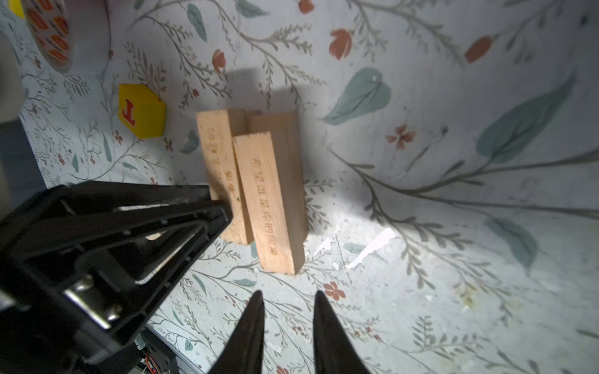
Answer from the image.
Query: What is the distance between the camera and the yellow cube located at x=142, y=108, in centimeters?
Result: 15.6 cm
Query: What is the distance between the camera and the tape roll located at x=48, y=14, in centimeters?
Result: 19.6 cm
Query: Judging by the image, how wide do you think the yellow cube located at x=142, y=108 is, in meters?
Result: 0.036 m
